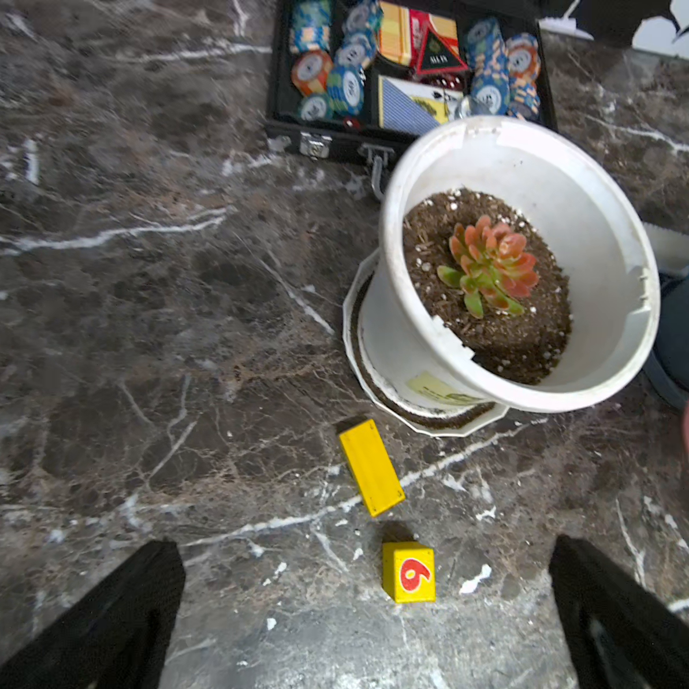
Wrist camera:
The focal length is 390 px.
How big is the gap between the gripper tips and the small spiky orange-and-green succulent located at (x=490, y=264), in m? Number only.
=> 0.188
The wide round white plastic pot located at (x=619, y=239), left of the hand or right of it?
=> right
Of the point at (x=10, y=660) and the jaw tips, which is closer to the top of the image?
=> the jaw tips
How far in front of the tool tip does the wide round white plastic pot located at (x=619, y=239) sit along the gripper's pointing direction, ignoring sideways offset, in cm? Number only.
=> 17.7
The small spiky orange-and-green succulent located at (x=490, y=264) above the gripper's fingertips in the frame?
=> yes
